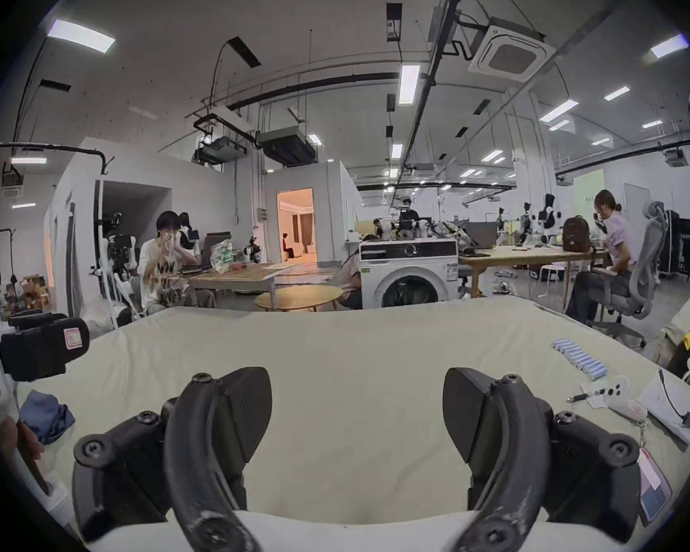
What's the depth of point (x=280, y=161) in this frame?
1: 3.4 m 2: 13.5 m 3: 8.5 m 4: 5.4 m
4
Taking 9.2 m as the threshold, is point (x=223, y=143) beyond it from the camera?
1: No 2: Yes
1
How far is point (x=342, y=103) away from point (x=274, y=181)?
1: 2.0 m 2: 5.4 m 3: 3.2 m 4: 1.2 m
3
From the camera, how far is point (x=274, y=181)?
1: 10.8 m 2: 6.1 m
2
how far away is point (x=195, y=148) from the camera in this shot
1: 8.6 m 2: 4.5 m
2
